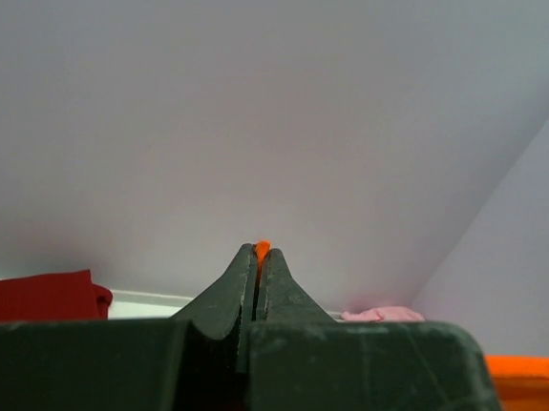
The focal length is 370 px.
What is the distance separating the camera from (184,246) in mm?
809

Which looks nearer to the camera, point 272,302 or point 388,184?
point 272,302

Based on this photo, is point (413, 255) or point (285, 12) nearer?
point (285, 12)

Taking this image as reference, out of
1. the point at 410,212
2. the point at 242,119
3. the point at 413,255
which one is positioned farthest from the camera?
the point at 413,255

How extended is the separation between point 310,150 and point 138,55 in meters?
0.353

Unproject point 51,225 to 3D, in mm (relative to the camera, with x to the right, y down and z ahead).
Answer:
(-423, 38, 707)

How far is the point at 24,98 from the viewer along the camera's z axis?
583 millimetres

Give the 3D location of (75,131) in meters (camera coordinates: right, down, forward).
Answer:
(-0.332, -0.124, 0.627)

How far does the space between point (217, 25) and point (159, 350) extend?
0.635 m

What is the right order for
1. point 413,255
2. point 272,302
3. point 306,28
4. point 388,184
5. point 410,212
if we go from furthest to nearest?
point 413,255, point 410,212, point 388,184, point 306,28, point 272,302

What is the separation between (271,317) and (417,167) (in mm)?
843

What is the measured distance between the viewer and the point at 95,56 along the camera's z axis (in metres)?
0.574

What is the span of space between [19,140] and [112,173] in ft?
0.486

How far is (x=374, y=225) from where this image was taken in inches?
35.98

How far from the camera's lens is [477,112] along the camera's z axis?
2.637ft

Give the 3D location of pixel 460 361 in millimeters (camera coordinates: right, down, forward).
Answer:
(16, 14, 32)

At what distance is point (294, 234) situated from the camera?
0.867 meters

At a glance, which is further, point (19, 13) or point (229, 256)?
point (229, 256)

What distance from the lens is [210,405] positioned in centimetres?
5.7

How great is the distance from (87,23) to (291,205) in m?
0.491

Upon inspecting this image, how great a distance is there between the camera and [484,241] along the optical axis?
3.152ft

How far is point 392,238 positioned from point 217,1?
0.677 meters

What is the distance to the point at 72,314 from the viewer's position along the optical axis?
0.681 meters
